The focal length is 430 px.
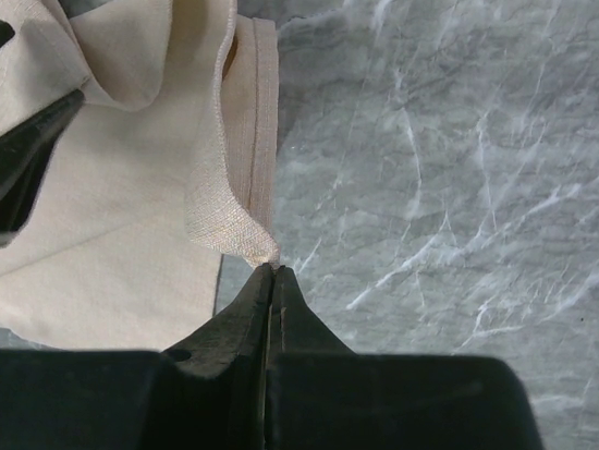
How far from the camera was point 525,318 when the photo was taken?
0.876 feet

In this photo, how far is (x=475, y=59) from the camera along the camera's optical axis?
0.659 feet

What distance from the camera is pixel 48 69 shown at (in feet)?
0.756

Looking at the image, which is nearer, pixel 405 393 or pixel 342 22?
pixel 405 393

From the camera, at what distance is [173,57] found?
221mm

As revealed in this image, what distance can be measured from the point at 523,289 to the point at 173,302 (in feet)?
0.809

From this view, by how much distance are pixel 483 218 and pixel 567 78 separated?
0.079 meters

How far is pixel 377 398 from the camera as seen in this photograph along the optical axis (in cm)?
3.2

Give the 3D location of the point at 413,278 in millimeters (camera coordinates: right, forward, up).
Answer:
(71, 271, -34)

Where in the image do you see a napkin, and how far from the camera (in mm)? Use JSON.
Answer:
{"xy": [139, 216], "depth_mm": 298}

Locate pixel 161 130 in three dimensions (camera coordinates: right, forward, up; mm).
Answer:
(-84, 258, 58)

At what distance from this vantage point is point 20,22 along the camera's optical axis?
0.217 meters

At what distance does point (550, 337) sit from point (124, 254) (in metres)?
0.298

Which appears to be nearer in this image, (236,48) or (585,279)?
(236,48)

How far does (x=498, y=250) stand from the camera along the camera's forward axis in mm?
247

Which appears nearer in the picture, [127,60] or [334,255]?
[127,60]

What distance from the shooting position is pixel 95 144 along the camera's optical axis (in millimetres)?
276

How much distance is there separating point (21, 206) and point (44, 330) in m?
0.243
